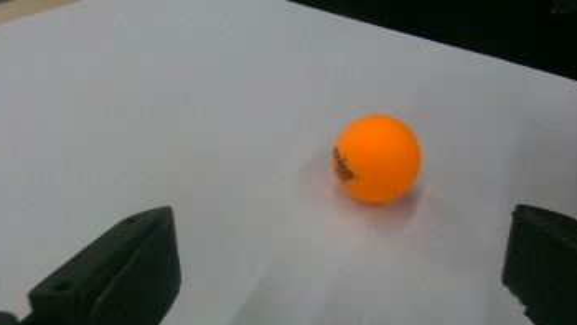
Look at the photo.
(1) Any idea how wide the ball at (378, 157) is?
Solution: The ball at (378, 157) is roughly 3.8 cm across.
